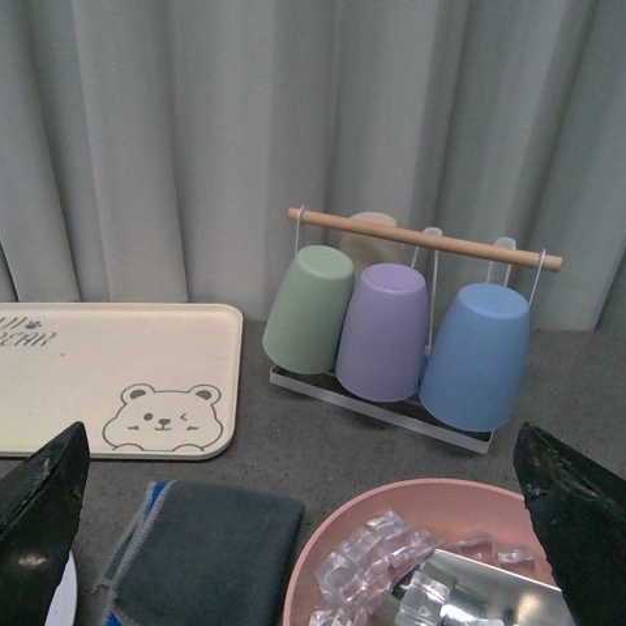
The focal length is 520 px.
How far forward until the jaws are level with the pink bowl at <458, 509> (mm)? 147
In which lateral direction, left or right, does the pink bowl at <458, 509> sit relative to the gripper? right
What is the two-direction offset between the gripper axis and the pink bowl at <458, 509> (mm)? 124 right, 198 down
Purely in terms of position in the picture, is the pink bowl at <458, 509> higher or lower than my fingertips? lower
